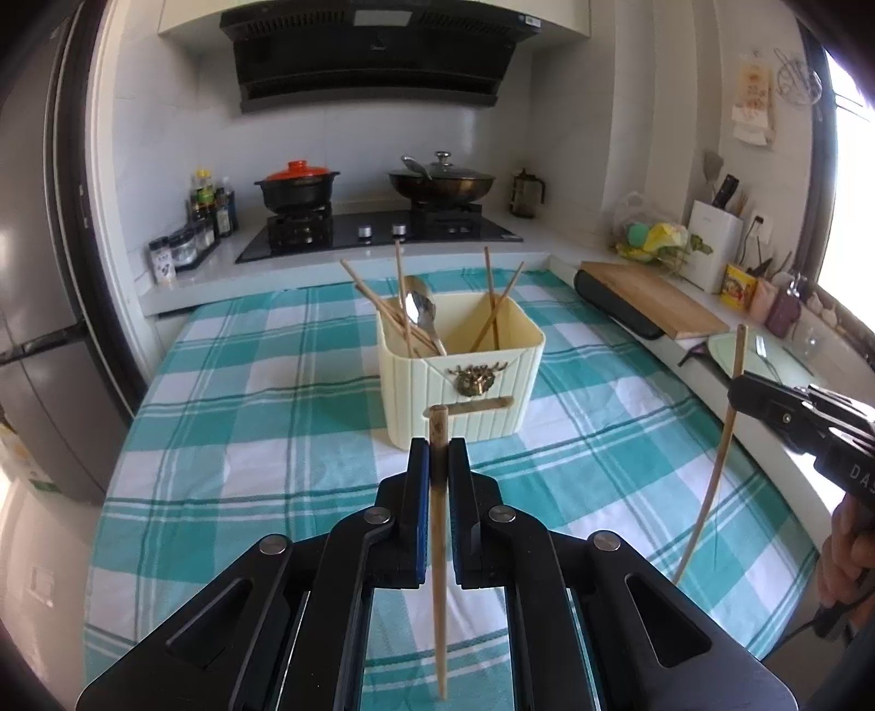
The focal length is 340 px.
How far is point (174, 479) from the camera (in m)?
0.286
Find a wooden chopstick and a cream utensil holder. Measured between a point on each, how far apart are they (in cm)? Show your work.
Wooden chopstick: at (496, 304), depth ≈ 39.6 cm
Cream utensil holder: at (411, 383), depth ≈ 30.3 cm
Gap in the image plane ≈ 12.9 cm
Depth gap = 39.6 - 30.3 = 9.3 cm
Distance = √(gap in the image plane² + depth gap²) = √(12.9² + 9.3²) = 15.9 cm
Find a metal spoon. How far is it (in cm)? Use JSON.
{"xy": [420, 307], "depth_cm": 37.8}
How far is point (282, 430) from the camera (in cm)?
37.0
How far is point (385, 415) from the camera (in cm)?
36.5
